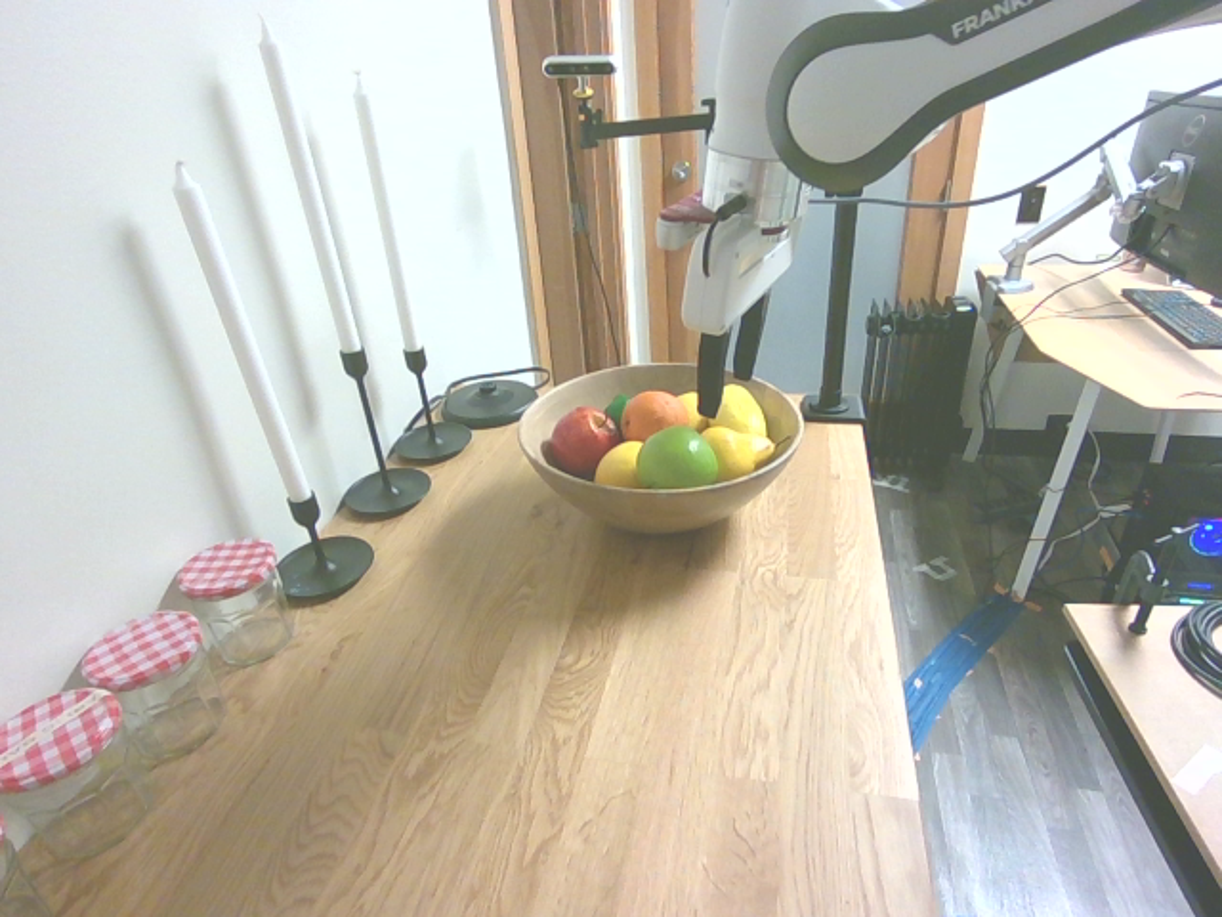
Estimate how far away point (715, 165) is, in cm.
58.9
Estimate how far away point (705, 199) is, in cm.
61.1
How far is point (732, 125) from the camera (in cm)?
56.8
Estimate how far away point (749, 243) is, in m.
0.588
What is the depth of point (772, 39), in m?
0.525
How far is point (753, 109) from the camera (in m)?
0.552
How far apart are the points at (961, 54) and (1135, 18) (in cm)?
8.0
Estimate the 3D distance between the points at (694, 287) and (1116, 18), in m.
0.290
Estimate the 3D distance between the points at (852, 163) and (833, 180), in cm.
1.9
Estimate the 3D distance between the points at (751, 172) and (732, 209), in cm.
3.2
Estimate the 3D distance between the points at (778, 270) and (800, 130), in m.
0.237
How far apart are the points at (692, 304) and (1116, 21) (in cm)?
29.8
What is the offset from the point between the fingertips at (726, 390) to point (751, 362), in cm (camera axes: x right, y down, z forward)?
2.7, -3.0, 1.8
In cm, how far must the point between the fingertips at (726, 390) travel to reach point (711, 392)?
5.5
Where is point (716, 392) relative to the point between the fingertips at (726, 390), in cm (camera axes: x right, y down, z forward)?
-1.7, 0.6, -5.3
